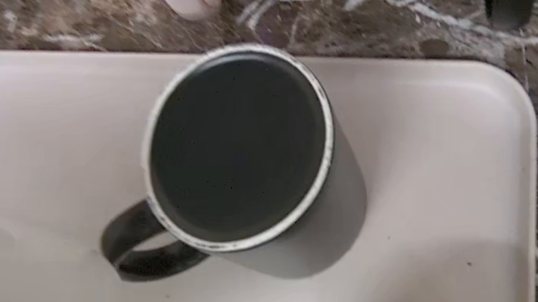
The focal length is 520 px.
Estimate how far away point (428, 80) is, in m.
0.288
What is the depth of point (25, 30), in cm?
37.7
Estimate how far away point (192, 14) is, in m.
0.293
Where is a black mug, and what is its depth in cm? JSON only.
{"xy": [239, 153], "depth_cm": 20.0}
